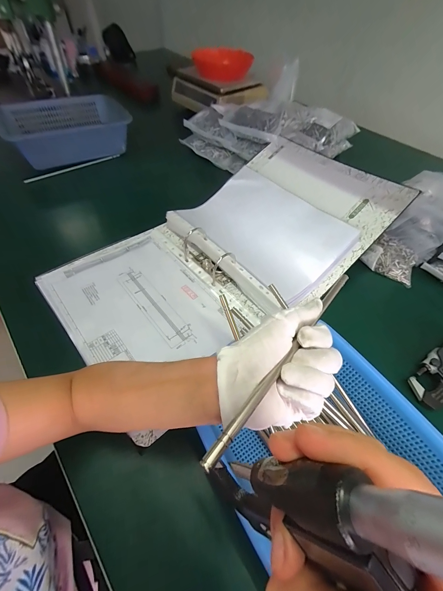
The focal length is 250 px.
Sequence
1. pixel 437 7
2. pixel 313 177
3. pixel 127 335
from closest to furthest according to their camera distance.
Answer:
pixel 127 335 → pixel 313 177 → pixel 437 7

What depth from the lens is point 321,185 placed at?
0.54m

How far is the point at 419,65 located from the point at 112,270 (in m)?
1.77

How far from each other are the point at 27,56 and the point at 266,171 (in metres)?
0.75

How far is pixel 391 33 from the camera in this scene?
3.857 feet

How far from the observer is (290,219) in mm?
480

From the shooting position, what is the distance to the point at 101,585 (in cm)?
30.5

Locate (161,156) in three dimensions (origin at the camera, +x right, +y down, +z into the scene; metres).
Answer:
(-0.175, -0.403, 0.734)

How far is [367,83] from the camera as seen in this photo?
1384 mm

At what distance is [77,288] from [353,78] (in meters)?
1.78

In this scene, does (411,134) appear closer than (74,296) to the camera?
No

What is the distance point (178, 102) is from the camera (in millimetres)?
883

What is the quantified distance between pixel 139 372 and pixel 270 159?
560 millimetres

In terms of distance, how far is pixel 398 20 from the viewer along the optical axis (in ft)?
3.69

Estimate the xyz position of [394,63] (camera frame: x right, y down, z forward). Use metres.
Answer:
(0.857, -1.148, 1.258)

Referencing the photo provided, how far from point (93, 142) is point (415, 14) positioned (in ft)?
4.87

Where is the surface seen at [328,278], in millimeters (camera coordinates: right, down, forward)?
(193, -31, 459)

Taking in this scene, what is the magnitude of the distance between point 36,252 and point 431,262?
0.83 m

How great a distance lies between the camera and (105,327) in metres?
0.38

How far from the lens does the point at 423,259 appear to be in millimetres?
499

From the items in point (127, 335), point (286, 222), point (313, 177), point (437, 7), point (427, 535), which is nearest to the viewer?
point (427, 535)

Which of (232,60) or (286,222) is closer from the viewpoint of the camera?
(286,222)

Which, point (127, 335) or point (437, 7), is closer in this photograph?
point (127, 335)
